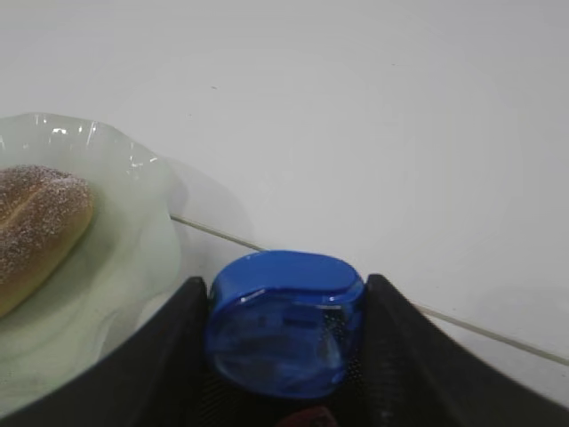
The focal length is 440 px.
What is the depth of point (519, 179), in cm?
35.7
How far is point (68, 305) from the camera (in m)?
0.267
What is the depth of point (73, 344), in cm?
24.9
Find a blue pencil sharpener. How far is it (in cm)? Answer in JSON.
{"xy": [283, 333], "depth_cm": 10.9}
